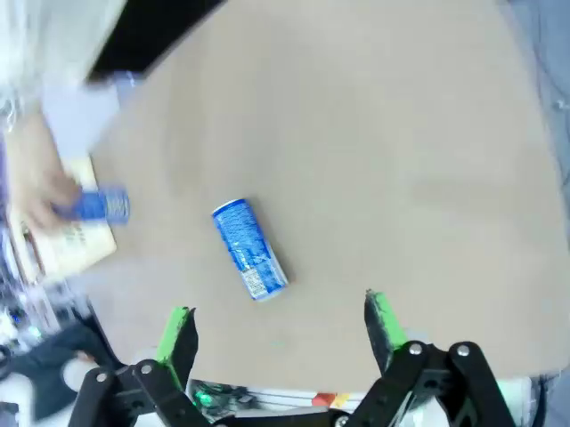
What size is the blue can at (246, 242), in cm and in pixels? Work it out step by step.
True size ≈ 13.1 cm
Edge pixels: (226, 203), (272, 294)
Size in the image = sqrt((272 - 226)^2 + (294 - 203)^2) = 102 px
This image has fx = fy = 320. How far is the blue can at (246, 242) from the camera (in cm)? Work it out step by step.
Depth = focal length * true size / size in the image = 320 * 13.1 / 102 = 41.1 cm
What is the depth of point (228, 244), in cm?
41.0
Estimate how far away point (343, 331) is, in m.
0.41
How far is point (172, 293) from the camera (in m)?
0.60
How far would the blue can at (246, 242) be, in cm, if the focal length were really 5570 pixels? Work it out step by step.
Depth = focal length * true size / size in the image = 5570 * 13.1 / 102 = 715.4 cm
